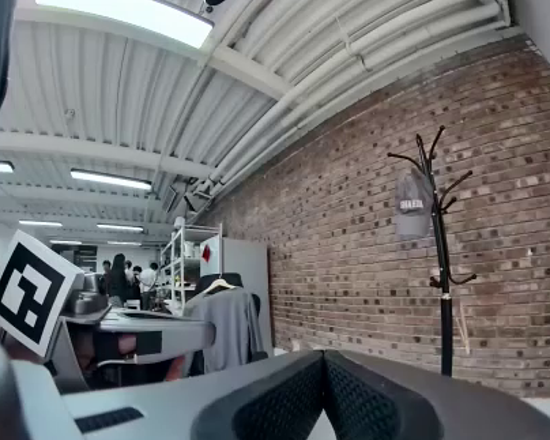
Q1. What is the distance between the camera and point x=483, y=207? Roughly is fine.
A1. It's roughly 0.8 meters from the lens.

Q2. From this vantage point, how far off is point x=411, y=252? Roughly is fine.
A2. Around 1.1 meters.

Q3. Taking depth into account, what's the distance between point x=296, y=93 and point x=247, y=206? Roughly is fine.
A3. Roughly 1.7 meters.

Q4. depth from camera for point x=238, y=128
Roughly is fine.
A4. Estimated at 2.7 meters.

